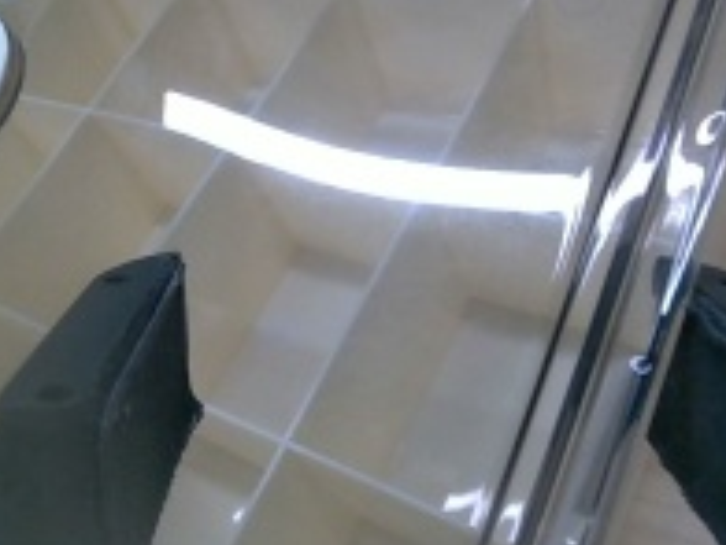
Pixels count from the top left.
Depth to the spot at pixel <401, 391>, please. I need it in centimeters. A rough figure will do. Roughly 19 centimeters
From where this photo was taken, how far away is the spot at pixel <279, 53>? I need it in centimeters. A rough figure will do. Roughly 26 centimeters
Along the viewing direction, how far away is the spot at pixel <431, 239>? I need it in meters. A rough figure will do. Roughly 0.19 meters
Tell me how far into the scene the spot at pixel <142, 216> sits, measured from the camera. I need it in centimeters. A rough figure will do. Roughly 25 centimeters
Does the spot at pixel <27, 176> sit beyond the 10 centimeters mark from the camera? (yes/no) Yes
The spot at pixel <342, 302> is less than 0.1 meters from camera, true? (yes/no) No
